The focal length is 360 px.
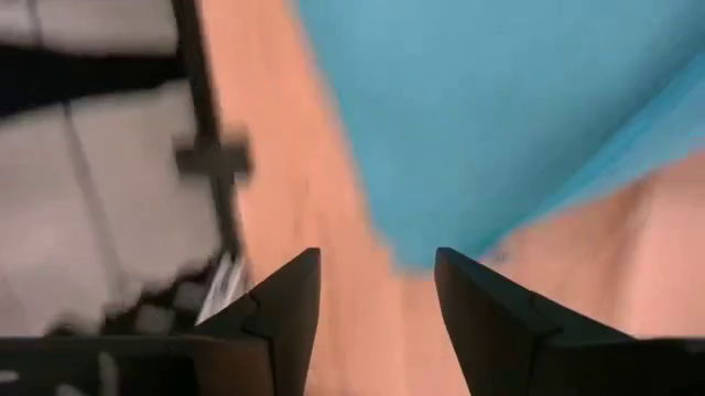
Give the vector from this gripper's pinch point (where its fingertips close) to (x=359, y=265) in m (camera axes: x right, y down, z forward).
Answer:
(-0.006, 0.015, 0.075)

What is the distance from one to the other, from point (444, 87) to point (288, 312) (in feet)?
0.359

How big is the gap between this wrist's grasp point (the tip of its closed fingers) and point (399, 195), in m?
0.058

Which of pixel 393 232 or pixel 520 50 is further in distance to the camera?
pixel 393 232

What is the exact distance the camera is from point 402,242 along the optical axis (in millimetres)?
169

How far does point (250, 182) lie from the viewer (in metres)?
0.196

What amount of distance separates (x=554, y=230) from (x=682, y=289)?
0.146 feet

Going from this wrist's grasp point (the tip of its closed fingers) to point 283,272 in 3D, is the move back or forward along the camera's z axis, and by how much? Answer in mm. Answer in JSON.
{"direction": "back", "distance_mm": 24}

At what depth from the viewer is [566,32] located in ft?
0.386

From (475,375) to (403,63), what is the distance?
0.115m

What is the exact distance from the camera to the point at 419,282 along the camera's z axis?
17.2 cm

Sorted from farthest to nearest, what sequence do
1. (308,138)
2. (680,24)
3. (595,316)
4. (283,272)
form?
(308,138) → (595,316) → (680,24) → (283,272)

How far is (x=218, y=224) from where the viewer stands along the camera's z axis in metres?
0.211

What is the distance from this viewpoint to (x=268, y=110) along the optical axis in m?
0.180

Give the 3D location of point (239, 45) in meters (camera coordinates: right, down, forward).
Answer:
(-0.055, -0.077, 0.177)

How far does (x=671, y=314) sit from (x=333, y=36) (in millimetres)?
169

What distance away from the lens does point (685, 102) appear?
11.0cm

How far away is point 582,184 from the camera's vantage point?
129 millimetres

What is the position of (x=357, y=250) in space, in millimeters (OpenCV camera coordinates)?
(4, 26, 182)

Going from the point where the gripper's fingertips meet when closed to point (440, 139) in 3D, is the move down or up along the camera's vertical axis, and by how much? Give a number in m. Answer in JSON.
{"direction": "up", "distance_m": 0.043}

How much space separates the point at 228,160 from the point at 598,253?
17.6 cm

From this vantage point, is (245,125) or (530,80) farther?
(245,125)

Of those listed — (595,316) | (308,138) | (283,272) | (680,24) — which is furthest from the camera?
(308,138)

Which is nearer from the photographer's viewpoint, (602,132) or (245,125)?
(602,132)

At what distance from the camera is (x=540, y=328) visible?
0.061 meters

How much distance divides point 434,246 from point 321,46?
104mm

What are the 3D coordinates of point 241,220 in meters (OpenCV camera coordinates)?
(-0.062, 0.012, 0.206)
